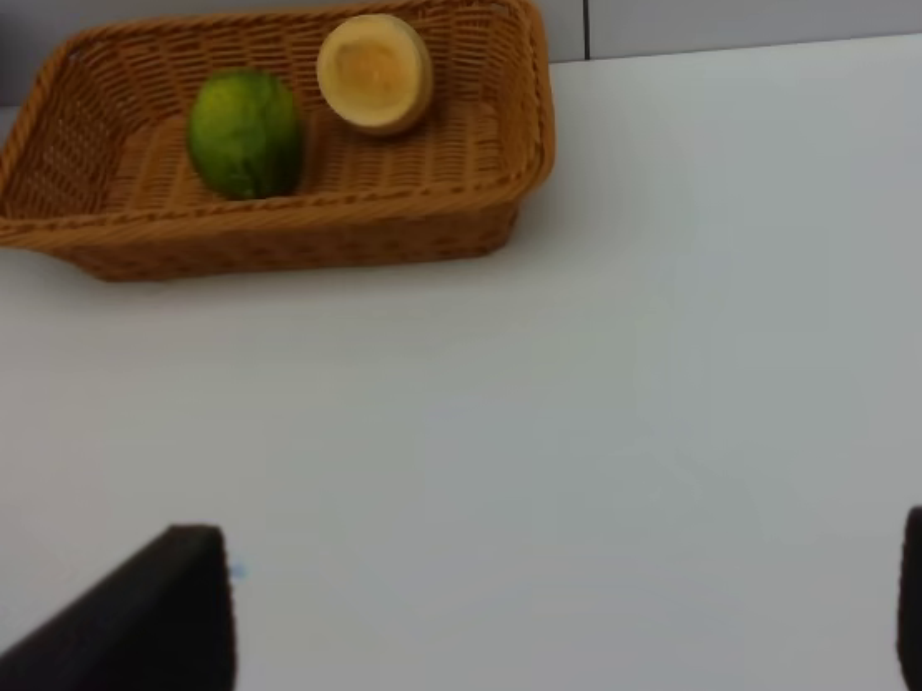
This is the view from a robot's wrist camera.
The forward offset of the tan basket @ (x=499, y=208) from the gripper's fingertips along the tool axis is 381 mm.
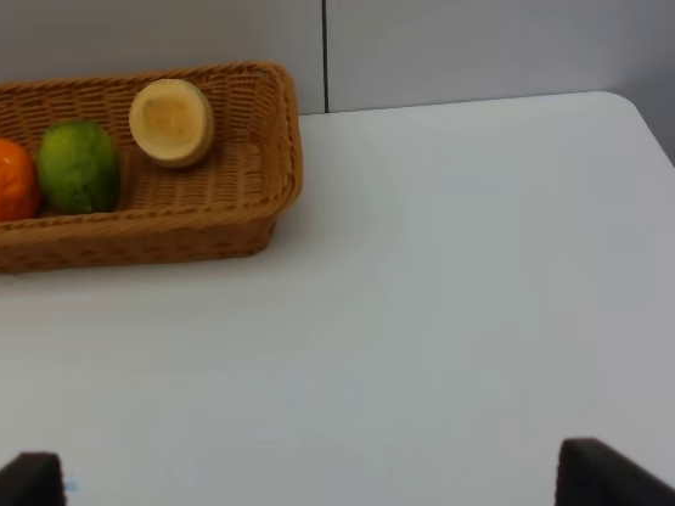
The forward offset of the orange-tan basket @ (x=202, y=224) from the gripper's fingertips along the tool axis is 367 mm.
